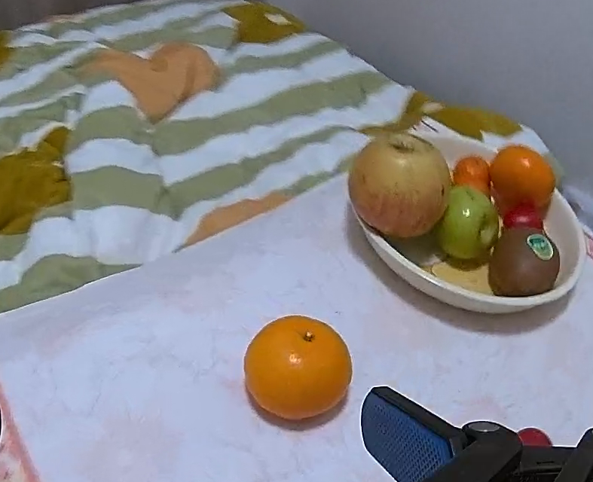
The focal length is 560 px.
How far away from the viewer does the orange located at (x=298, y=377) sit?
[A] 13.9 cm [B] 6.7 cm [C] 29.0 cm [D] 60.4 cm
[C] 29.0 cm
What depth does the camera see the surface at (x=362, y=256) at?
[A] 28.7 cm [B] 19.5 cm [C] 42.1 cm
[C] 42.1 cm
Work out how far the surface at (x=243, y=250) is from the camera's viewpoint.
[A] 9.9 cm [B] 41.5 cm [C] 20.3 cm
[B] 41.5 cm
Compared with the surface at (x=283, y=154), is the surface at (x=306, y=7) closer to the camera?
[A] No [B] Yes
[A] No
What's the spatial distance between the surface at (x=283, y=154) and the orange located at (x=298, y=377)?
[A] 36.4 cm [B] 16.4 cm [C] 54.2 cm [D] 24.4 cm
[C] 54.2 cm
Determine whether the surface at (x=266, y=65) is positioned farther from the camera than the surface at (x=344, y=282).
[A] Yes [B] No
[A] Yes
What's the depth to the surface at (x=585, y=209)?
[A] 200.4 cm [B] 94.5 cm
[B] 94.5 cm
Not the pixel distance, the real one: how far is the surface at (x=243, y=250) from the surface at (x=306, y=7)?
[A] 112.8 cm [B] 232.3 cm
[A] 112.8 cm
